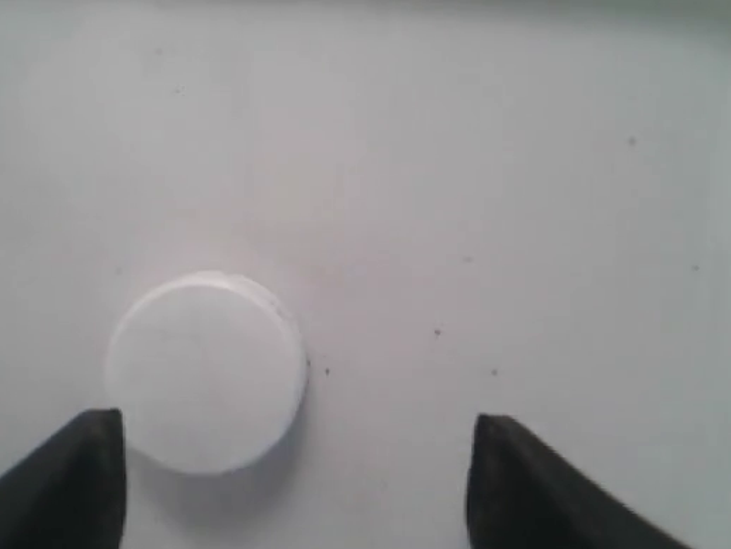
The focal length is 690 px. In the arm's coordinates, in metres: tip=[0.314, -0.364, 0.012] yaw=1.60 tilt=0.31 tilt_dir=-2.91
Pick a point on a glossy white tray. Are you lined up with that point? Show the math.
Glossy white tray: at (527, 184)
Going straight down, the gripper lands at: (315, 409)
Offset right in the picture ~ 0.045 m
Offset up in the picture ~ 0.051 m
Picture right, in the arm's axes = (cos(yaw), sin(yaw)) = (cos(1.60), sin(1.60)) = (-0.029, 1.000)
Picture up, in the arm's axes = (-sin(yaw), cos(yaw)) = (-1.000, -0.029)
Move = offset right * picture right + offset up * picture up = 0.045 * (-0.029, 1.000) + 0.051 * (-1.000, -0.029) = (-0.052, 0.044) m
Target = tip + move = (0.314, -0.364) + (-0.052, 0.044) = (0.262, -0.320) m
Distance to move = sqrt((-0.052)**2 + 0.044**2) = 0.068 m
Lined up (within 0.02 m)? 0.068 >= 0.02, so no
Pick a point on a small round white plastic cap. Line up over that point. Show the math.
Small round white plastic cap: at (209, 370)
Going straight down, the gripper lands at: (315, 409)
Offset right in the picture ~ -0.024 m
Offset up in the picture ~ 0.011 m
Picture right, in the arm's axes = (cos(yaw), sin(yaw)) = (cos(1.60), sin(1.60)) = (-0.029, 1.000)
Picture up, in the arm's axes = (-sin(yaw), cos(yaw)) = (-1.000, -0.029)
Move = offset right * picture right + offset up * picture up = -0.024 * (-0.029, 1.000) + 0.011 * (-1.000, -0.029) = (-0.010, -0.024) m
Target = tip + move = (0.314, -0.364) + (-0.010, -0.024) = (0.304, -0.388) m
Distance to move = sqrt((-0.010)**2 + (-0.024)**2) = 0.026 m
Lined up before the move (within 0.02 m)? 0.026 >= 0.02, so no
